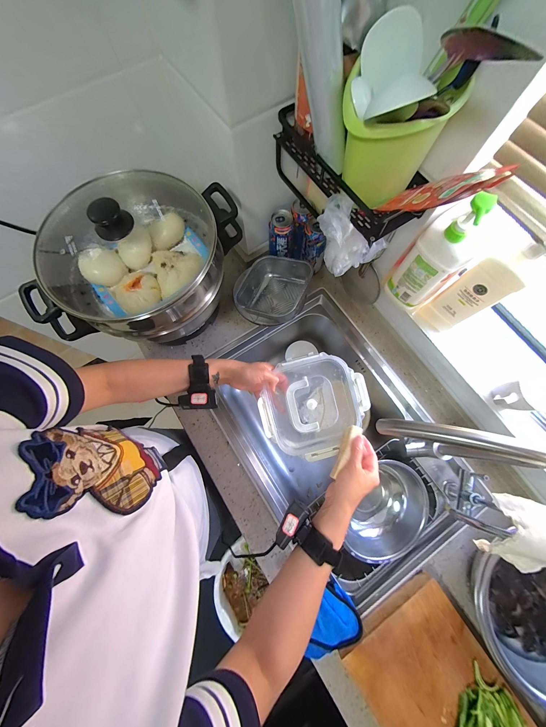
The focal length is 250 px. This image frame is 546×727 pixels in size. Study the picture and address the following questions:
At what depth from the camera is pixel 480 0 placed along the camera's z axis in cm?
22.8

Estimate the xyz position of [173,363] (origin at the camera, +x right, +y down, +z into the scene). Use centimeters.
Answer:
(-18.2, 0.0, 45.0)

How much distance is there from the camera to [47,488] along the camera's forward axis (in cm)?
21.6

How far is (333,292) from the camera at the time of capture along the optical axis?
736mm

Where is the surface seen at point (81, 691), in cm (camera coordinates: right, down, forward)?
(-13.2, 22.7, 17.0)

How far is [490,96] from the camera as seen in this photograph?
298 mm

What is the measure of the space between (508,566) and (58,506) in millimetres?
826

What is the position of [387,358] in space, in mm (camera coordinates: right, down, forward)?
(315, -14, 677)

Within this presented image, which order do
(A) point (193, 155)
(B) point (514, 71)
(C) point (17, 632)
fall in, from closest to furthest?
(C) point (17, 632)
(B) point (514, 71)
(A) point (193, 155)

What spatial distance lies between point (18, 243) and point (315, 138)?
26.13 inches

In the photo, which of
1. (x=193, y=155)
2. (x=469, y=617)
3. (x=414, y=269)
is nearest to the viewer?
(x=414, y=269)

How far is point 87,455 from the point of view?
261mm

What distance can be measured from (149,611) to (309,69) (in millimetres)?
618

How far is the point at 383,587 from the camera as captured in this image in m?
0.540

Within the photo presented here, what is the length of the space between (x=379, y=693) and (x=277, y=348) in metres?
0.798

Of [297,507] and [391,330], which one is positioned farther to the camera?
[391,330]

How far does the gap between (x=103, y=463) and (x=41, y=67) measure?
2.779 feet

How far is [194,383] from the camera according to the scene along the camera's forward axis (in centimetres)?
46.1

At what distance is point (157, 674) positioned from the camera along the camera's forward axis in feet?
0.679

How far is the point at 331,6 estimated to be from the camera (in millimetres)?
249

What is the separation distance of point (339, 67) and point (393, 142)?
0.356 ft

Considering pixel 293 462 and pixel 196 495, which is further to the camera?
pixel 293 462

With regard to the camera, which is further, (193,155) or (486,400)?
(193,155)
